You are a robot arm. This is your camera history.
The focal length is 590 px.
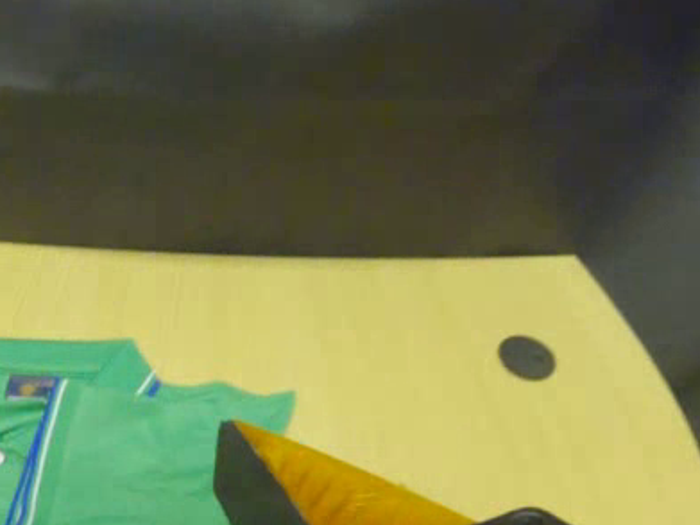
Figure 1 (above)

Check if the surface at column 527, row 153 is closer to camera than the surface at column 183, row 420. no
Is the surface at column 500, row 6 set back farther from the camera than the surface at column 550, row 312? no
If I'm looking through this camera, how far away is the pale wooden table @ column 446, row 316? 499 mm
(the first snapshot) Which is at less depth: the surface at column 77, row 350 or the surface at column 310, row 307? the surface at column 77, row 350
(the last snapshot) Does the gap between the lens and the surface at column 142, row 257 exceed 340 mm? yes
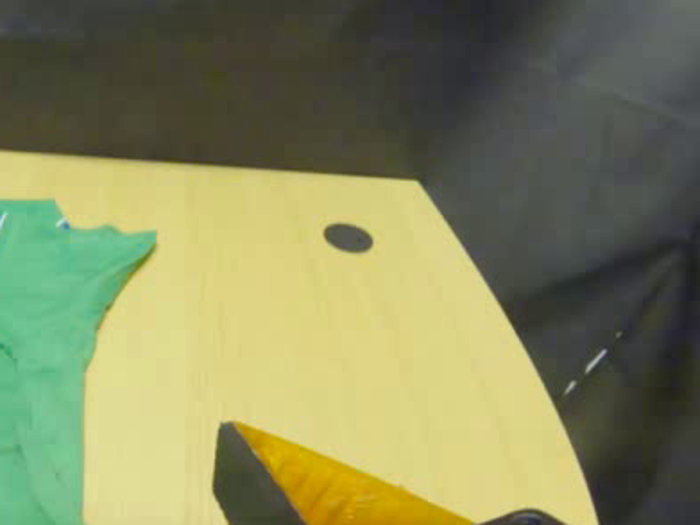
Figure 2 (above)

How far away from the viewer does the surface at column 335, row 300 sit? 535 mm
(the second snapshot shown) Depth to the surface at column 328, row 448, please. 397 mm
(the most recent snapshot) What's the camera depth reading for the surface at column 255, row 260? 550 mm
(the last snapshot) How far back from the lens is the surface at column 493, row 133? 706 mm
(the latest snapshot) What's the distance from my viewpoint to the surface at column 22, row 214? 491 mm
